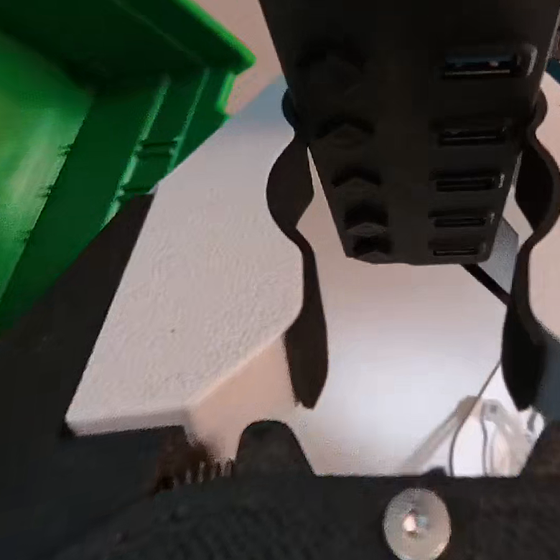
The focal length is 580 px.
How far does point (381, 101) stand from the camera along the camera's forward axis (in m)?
0.095

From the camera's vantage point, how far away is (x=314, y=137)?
11.0 centimetres

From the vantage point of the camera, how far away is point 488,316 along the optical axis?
0.775 m

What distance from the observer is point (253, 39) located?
411 mm

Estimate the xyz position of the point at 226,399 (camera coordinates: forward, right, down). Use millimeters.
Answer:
(74, -5, 12)

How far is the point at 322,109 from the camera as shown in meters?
0.102

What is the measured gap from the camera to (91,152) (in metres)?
0.317

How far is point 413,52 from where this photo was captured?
82mm

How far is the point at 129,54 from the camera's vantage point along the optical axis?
0.294 m

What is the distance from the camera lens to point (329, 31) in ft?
0.268
